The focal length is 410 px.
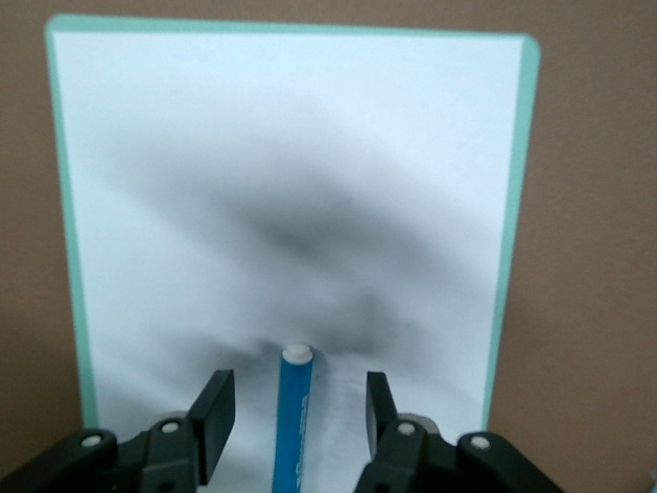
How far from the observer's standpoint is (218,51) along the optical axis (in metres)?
0.182

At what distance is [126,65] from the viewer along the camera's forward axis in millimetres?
184

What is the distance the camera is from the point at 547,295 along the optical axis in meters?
0.203

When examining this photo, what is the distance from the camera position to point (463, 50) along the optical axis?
0.592ft

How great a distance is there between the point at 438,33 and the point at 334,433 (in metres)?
0.207

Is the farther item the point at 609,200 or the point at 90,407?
the point at 90,407

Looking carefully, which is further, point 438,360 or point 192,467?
point 438,360

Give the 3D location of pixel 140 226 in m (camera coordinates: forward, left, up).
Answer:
(0.199, 0.093, 0.010)

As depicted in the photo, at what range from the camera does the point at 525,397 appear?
0.215m

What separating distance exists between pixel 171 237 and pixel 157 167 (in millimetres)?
34

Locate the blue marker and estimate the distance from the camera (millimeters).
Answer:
[292, 414], 204 millimeters

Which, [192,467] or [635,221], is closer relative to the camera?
[192,467]

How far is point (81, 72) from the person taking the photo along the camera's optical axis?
18.5cm

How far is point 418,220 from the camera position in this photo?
0.643 ft

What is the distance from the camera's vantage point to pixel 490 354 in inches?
8.25

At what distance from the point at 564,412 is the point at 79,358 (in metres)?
0.263

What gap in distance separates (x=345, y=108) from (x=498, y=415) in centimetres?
18.0

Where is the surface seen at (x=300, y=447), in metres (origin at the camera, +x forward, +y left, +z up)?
(0.211, 0.015, -0.105)
